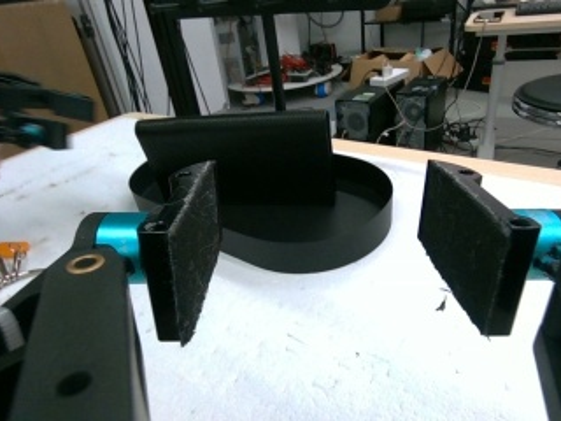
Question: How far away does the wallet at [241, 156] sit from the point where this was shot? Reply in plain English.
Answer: The depth is 14.1 inches.

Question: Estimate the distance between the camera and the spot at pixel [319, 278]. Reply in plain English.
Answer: The spot at pixel [319, 278] sits about 11.3 inches away.

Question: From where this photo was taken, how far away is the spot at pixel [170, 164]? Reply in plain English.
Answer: 14.9 inches or so.

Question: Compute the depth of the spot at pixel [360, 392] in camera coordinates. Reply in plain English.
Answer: Somewhere near 8.1 inches.

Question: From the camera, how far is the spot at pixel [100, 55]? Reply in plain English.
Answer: Roughly 72.9 inches.

